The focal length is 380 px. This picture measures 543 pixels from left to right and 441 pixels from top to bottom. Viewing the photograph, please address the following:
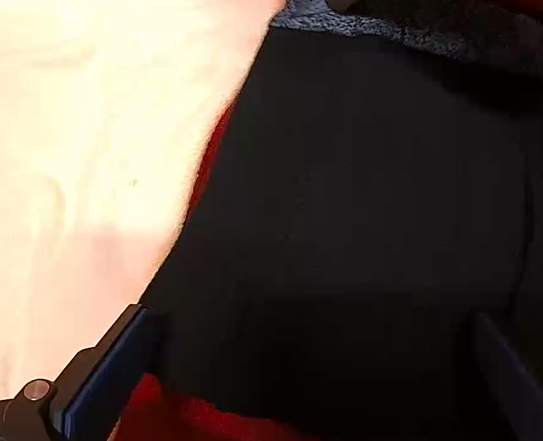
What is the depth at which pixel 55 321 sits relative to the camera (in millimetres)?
126

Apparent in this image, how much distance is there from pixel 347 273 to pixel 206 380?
2.54 inches

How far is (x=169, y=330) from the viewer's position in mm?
135

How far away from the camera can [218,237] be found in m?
0.144

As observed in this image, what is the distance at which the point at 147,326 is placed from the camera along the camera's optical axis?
123mm

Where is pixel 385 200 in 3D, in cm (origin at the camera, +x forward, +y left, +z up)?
(14.8, -4.5, 0.8)

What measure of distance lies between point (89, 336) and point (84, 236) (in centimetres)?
3.9

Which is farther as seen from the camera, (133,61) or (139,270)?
(133,61)

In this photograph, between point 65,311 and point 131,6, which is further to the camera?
point 131,6

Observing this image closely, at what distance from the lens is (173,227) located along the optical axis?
13.8 centimetres

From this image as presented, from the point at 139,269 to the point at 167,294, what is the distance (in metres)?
0.014

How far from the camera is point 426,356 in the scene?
0.403 ft

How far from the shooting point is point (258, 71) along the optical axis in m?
0.159

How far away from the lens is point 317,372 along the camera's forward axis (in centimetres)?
12.8

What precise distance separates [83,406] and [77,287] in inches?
2.48

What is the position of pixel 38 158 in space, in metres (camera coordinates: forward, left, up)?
(0.154, 0.109, 0.027)
